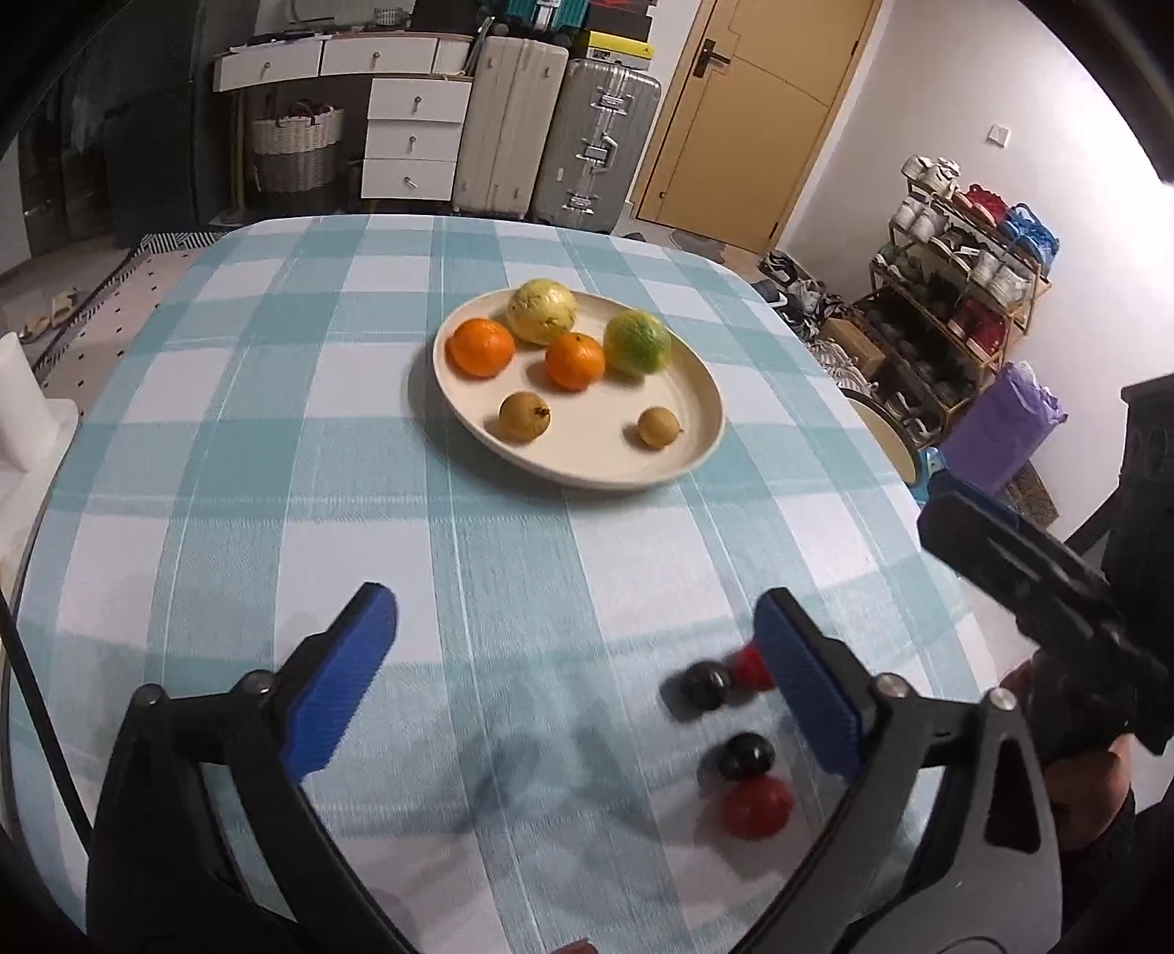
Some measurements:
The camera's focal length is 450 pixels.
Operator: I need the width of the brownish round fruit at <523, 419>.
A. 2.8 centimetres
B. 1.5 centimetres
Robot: A.
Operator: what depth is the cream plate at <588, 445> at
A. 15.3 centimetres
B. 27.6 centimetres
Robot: B.
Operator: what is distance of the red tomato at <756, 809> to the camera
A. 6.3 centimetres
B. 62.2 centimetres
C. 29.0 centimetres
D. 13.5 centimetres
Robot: D.
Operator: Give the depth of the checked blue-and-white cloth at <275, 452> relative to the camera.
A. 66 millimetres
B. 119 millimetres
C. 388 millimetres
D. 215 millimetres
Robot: D.
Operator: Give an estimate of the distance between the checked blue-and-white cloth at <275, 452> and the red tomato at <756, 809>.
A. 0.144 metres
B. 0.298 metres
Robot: B.
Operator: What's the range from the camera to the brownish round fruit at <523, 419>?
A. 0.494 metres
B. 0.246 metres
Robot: B.
